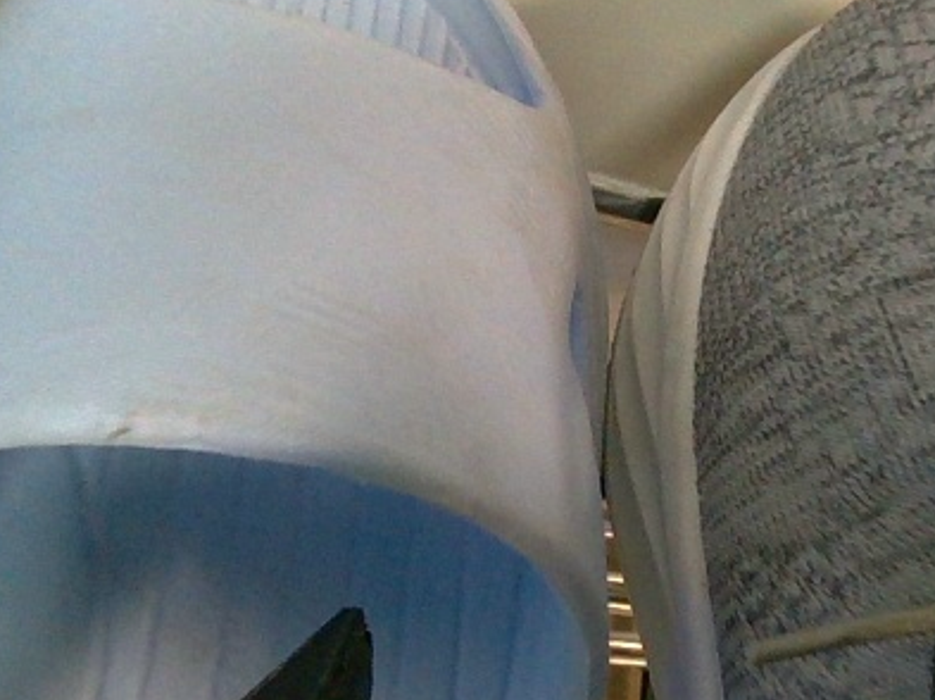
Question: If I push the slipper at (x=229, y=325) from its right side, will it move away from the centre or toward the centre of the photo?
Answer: away from the centre

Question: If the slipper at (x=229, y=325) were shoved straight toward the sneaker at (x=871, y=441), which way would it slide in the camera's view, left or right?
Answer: right

